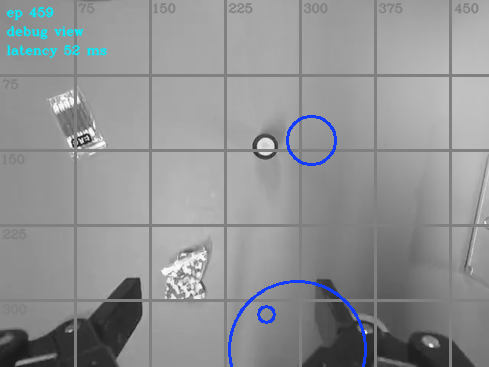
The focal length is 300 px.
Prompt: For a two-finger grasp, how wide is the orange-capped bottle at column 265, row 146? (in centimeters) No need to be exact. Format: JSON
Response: {"value_cm": 4}

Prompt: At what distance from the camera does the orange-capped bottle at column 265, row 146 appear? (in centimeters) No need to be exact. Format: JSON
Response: {"value_cm": 49}

